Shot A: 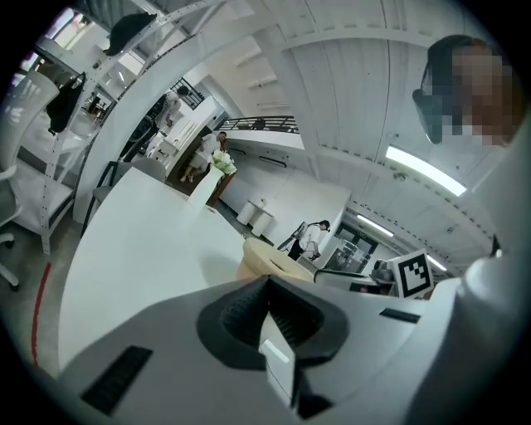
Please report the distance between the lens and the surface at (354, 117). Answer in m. 1.37
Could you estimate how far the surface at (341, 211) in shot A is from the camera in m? 3.05
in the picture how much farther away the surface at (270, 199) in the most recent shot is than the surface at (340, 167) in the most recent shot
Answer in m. 1.31
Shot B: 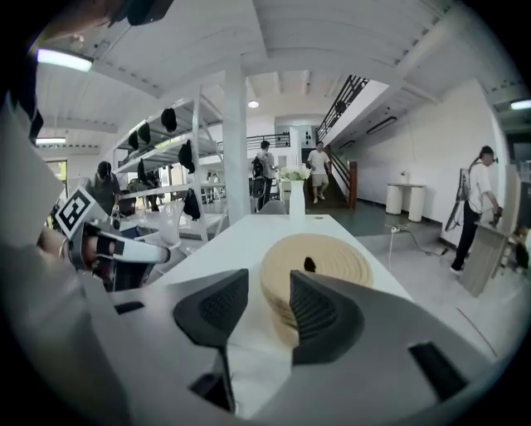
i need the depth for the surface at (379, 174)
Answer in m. 2.92
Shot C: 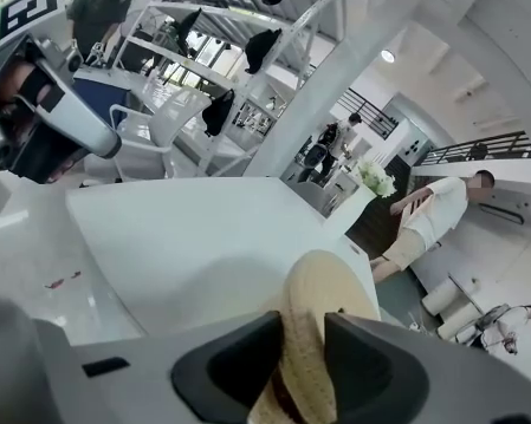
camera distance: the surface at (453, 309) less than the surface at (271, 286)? No
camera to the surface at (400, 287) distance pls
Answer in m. 2.26
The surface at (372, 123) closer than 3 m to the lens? No
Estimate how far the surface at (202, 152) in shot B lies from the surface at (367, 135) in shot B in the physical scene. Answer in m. 4.70
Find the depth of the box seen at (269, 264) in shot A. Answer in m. 0.27
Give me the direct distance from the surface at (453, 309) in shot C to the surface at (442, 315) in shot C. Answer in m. 0.26
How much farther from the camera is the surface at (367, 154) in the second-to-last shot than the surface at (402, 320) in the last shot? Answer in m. 1.88
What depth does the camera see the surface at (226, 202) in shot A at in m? 4.70
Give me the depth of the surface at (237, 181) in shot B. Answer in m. 1.38
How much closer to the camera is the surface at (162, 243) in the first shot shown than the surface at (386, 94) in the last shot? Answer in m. 4.50
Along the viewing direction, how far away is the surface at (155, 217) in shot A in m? 0.28
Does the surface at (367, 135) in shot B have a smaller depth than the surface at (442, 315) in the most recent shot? No
